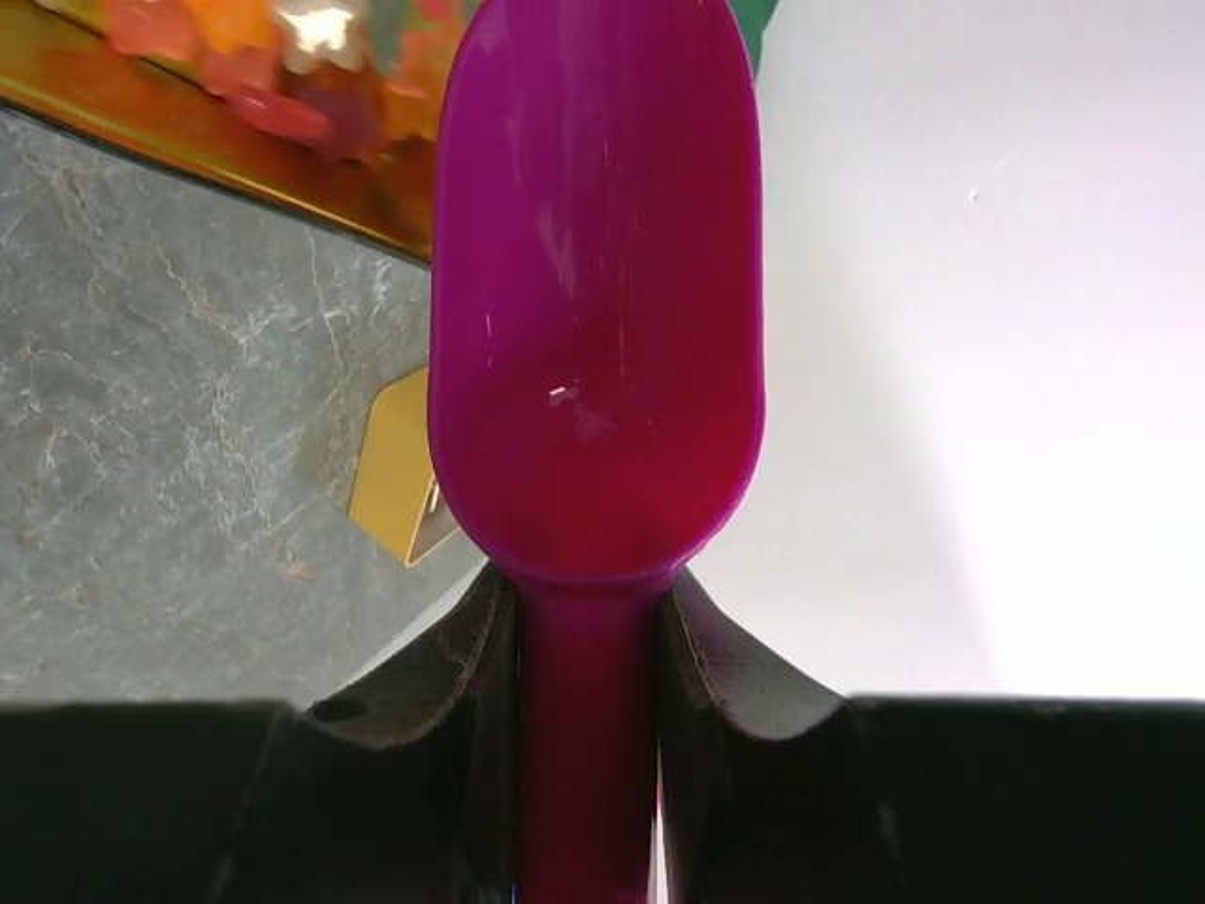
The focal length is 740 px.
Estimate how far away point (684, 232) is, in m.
0.107
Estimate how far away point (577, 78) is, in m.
0.103
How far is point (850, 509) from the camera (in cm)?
63.6
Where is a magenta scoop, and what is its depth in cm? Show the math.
Pixel: (599, 321)
Opposite edges: (432, 451), (759, 451)
Span in pixels = 759 - 432 = 327 px
Actual span ≈ 4.9 cm
Distance from the camera = focal length × actual span / span in pixels = 740 × 4.9 / 327 = 11.1 cm
